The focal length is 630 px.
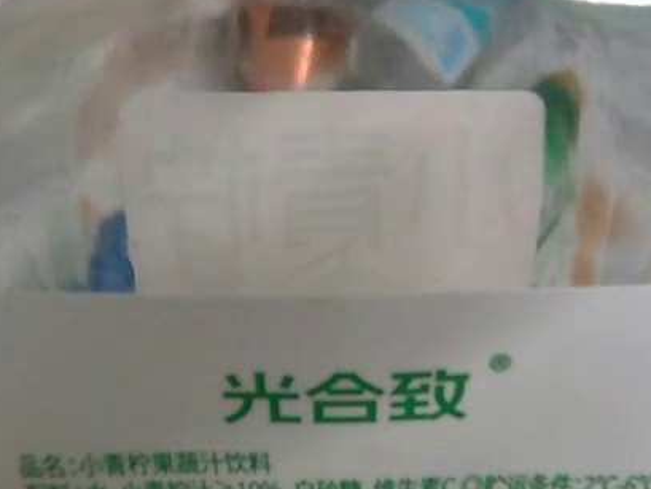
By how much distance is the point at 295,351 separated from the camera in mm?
50

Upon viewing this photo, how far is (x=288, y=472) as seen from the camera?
5.2cm

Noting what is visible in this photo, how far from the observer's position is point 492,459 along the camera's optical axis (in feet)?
0.171

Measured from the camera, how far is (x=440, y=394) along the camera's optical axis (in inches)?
2.00

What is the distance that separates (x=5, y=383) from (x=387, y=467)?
1.26 inches

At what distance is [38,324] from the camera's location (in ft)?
0.163

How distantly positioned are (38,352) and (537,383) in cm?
4.0

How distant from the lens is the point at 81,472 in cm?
5.2

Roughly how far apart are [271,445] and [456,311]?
1.9 cm

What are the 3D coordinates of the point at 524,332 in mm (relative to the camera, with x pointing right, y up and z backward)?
(16, -7, -50)

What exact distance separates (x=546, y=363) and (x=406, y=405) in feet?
0.039

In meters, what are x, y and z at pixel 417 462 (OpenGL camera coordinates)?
(0.008, -0.018, -0.052)

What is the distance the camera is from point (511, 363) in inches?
1.97

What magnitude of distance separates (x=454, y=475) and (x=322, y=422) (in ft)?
0.040

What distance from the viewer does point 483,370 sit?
0.050 metres

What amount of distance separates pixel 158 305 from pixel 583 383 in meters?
0.035

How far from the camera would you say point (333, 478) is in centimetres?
5.2

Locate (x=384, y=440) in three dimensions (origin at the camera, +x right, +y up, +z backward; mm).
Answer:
(5, -16, -52)
